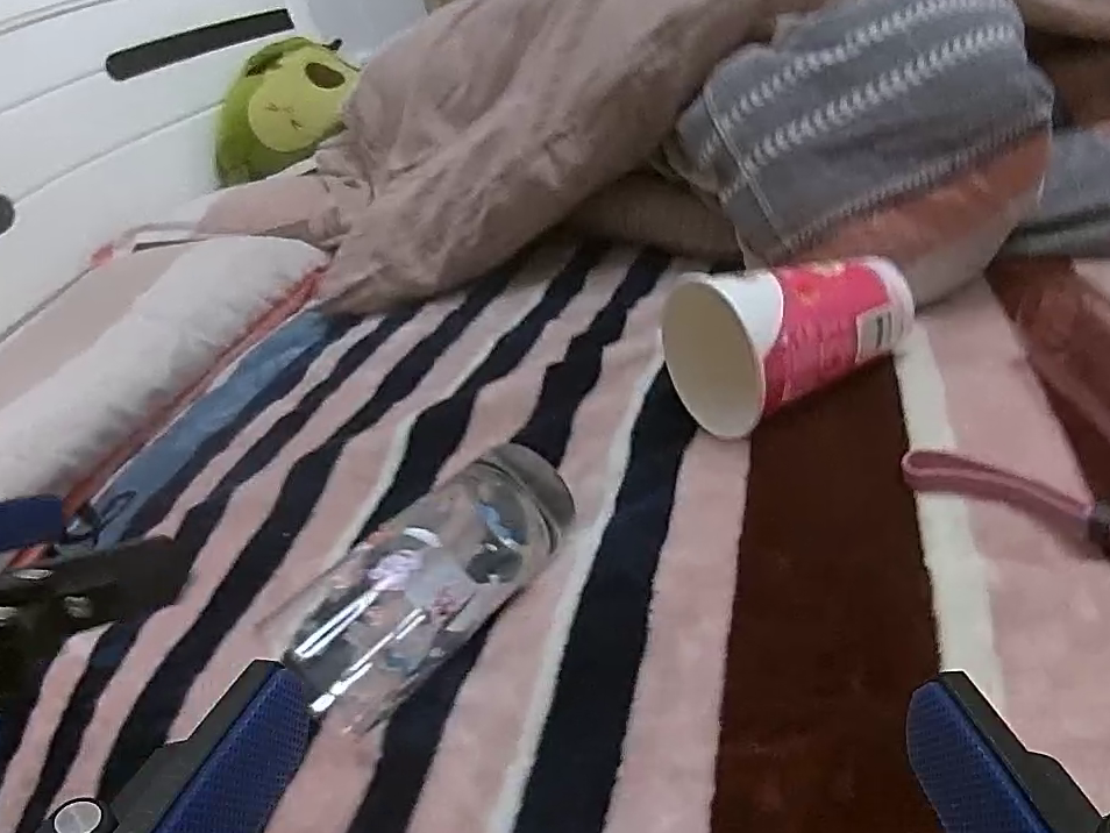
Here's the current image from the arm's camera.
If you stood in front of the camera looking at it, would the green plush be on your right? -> yes
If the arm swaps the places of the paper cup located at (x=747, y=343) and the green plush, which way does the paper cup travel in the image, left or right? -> left
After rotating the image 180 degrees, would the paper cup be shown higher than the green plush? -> yes
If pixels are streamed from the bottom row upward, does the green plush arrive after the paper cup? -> yes
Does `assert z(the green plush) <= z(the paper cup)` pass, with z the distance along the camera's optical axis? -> no
